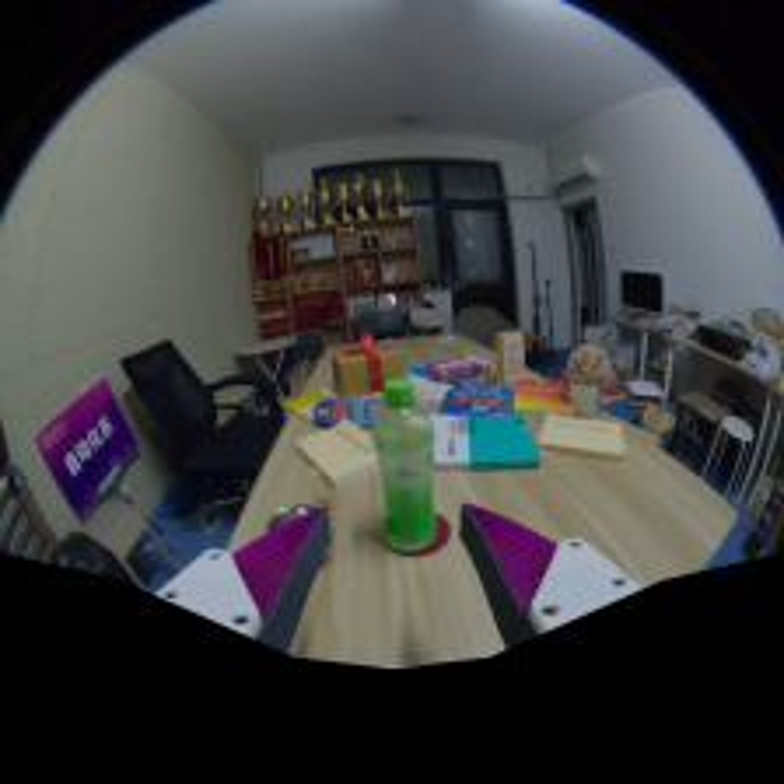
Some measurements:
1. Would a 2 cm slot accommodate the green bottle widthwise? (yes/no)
No
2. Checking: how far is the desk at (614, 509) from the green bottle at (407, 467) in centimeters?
Around 32.2 cm
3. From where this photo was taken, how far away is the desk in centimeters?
Around 32.8 cm
